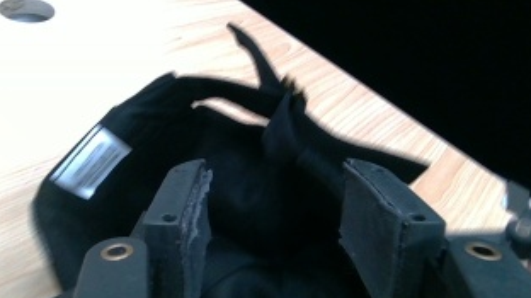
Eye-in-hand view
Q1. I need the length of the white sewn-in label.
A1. 3.2 centimeters

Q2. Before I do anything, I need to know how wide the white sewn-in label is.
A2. 1.8 centimeters

